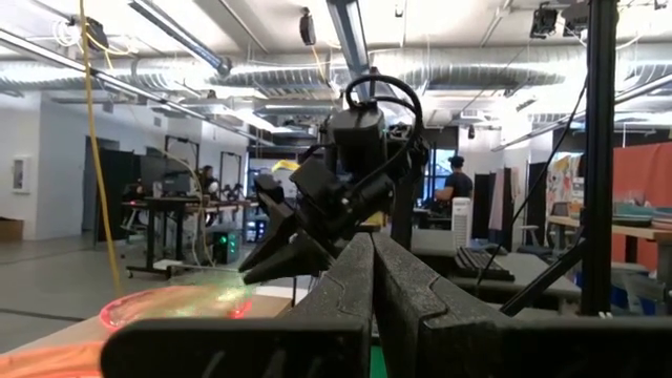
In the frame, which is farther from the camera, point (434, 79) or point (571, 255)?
point (434, 79)

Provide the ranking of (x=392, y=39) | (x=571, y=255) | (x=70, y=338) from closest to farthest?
(x=70, y=338) → (x=571, y=255) → (x=392, y=39)

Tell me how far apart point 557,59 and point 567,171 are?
1323 mm

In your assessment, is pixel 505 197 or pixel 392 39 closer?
pixel 392 39

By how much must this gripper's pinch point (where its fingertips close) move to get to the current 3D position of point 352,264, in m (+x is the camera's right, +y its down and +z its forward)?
(-0.007, -0.002, -0.030)

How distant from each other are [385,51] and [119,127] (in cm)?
441.4

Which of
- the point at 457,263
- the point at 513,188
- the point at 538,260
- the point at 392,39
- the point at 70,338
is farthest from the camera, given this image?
the point at 513,188

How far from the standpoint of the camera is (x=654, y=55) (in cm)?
352.6

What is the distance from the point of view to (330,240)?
36.1 centimetres

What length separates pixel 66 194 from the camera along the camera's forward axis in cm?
535.2

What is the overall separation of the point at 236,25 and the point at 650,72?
4533 mm

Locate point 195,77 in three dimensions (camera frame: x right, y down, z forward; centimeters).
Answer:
(-188.1, -151.8, 445.7)

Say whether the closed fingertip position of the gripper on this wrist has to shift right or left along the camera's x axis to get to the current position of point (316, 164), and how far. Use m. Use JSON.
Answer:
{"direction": "left", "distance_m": 0.033}

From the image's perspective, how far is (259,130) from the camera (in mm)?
5623

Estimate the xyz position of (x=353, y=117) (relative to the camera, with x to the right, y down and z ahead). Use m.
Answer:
(0.017, -0.085, 0.386)

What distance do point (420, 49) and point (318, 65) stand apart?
1.234 meters

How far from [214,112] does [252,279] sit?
548.9cm

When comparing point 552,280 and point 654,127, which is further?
point 654,127

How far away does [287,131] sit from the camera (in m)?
5.586

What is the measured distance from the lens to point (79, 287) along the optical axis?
10.895 ft

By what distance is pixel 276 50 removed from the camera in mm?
4194

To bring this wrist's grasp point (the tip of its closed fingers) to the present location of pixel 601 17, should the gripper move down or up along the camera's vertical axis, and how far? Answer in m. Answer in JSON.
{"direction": "up", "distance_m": 0.336}

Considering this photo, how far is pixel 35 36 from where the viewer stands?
162.12 inches

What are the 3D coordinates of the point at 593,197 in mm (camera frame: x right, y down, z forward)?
(472, 10, 623)

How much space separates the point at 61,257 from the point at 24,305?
173.2 centimetres

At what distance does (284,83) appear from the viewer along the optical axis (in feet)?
14.519

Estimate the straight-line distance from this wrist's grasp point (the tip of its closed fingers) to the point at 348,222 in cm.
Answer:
25.8
